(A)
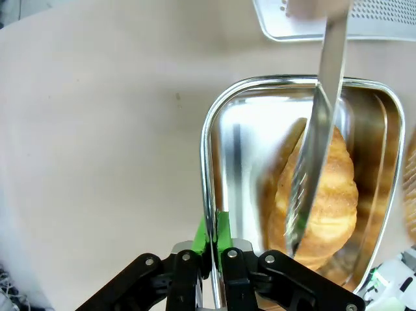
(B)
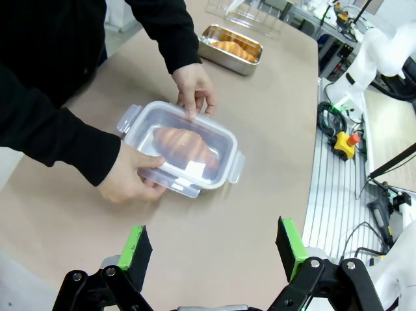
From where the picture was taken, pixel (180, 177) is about 39.3 cm away.
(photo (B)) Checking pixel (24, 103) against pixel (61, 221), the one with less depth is pixel (24, 103).
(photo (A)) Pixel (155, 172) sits 32.4 cm from the camera.
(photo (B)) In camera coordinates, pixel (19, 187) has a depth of 35.0 cm.
